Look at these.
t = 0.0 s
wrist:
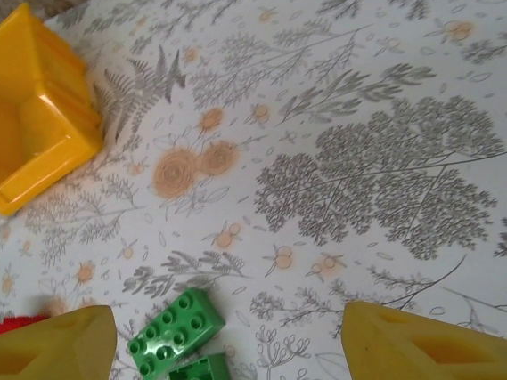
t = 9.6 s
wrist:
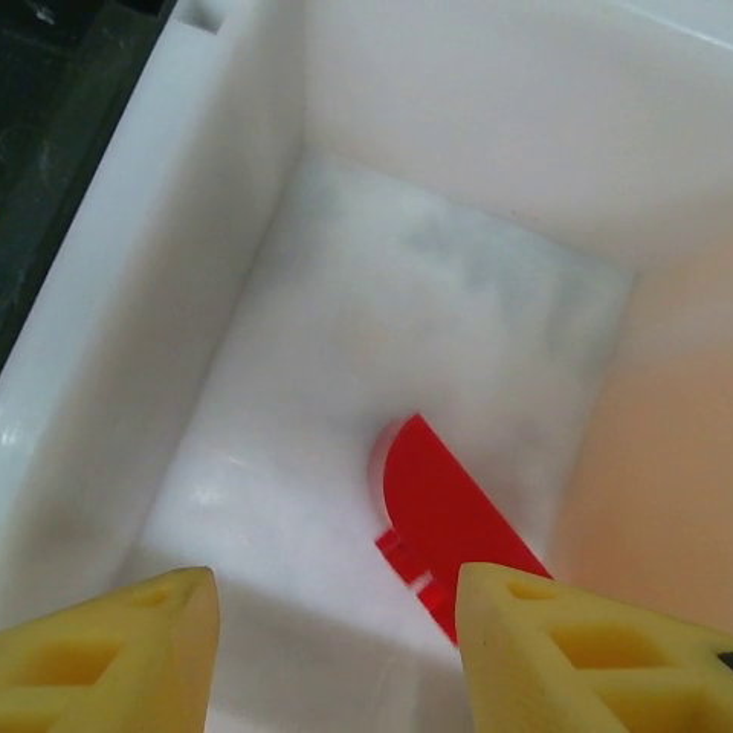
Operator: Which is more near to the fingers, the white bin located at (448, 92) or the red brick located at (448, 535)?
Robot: the red brick
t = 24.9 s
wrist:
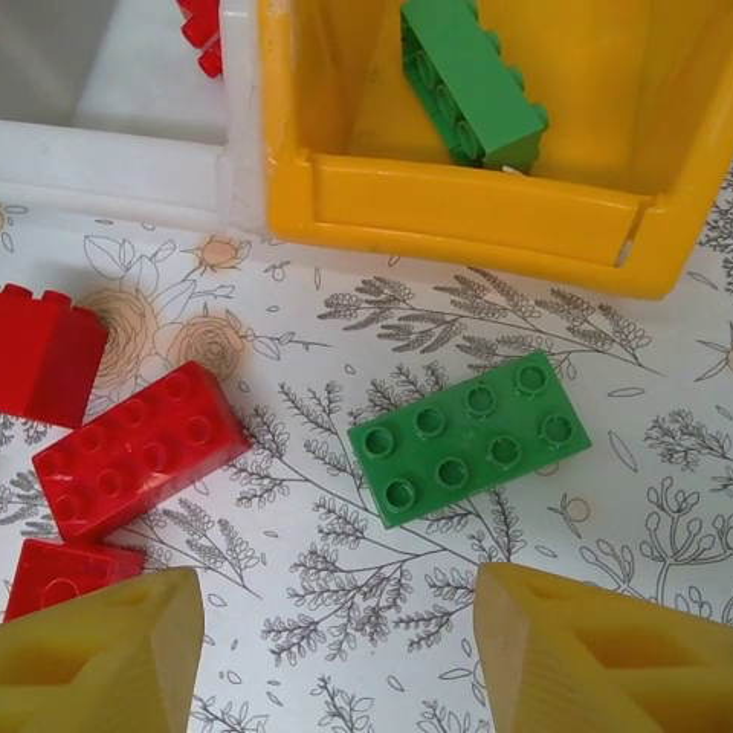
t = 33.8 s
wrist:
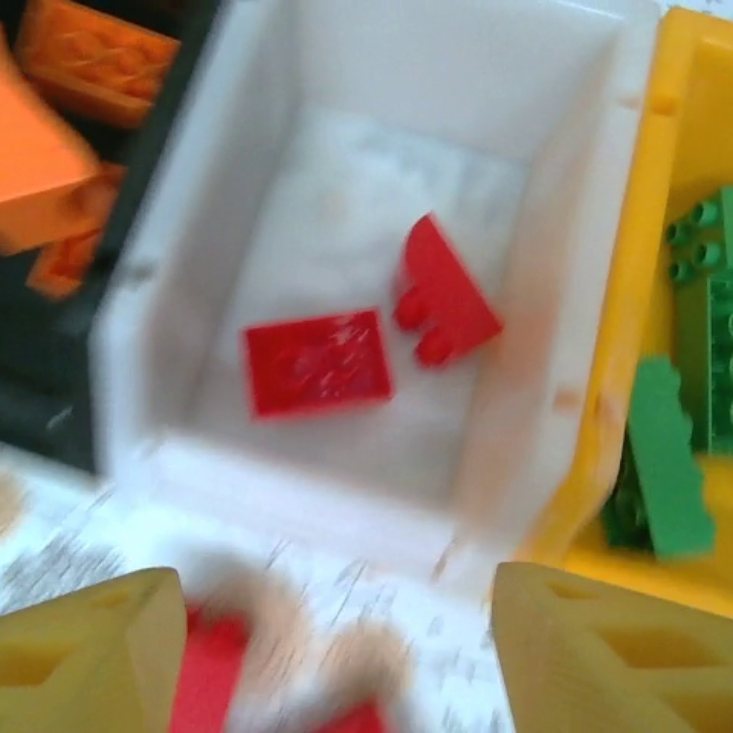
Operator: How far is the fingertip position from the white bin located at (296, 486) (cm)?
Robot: about 8.1 centimeters
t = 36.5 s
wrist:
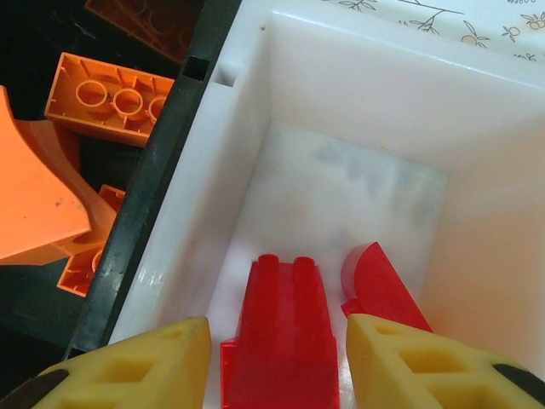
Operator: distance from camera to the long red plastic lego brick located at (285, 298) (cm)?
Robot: about 11.4 centimeters
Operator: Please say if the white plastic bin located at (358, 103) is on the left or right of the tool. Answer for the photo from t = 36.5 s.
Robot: right
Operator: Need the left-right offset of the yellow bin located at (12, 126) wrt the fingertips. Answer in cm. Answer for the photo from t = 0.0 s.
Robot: 24.5 centimeters to the left
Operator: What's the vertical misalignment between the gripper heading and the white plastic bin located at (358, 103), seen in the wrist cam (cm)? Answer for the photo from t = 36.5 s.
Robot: 5.1 centimeters up
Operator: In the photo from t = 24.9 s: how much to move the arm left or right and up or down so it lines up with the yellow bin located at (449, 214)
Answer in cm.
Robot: 3.3 centimeters to the right and 3.9 centimeters up
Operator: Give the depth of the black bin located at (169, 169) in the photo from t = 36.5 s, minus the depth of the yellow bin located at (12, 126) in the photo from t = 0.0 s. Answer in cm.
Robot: -30.6 centimeters
